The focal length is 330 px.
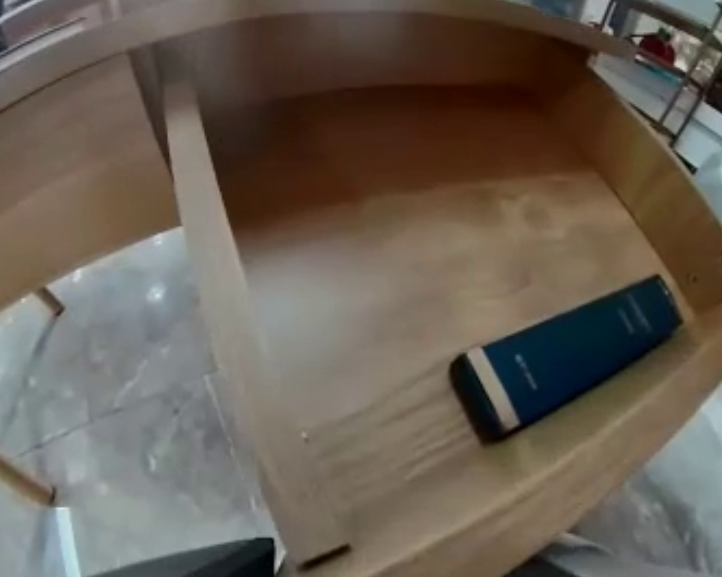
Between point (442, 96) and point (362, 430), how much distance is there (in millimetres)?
280

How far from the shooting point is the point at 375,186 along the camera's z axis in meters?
0.210

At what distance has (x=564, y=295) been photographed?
7.44 inches

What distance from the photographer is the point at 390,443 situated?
0.132 metres

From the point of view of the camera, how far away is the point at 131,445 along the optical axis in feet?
1.295

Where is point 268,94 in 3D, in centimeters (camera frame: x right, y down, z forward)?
(-6.7, -14.6, 23.6)

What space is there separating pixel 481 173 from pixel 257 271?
17.0cm

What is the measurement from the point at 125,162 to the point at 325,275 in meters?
0.140

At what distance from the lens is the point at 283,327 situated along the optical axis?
0.156 metres

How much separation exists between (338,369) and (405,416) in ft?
0.126

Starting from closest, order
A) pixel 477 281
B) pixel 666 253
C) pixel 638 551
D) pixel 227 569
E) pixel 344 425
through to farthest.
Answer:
pixel 227 569 < pixel 344 425 < pixel 477 281 < pixel 666 253 < pixel 638 551

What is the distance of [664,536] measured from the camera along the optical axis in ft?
0.945

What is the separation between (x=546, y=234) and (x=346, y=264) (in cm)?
14.2

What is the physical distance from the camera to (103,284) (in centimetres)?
61.8

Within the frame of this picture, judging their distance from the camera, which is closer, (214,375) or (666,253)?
(666,253)

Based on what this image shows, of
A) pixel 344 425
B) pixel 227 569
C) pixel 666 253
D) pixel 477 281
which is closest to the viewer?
pixel 227 569

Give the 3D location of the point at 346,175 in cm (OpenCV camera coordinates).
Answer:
(-0.9, -7.2, 21.1)

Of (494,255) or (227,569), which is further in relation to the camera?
(494,255)

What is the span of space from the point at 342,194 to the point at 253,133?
8.3cm

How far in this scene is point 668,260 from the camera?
0.728ft

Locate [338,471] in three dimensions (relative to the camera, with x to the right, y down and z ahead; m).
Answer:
(-0.010, 0.077, 0.125)

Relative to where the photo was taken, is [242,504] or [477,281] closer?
[477,281]

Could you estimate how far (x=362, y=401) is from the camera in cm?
14.1
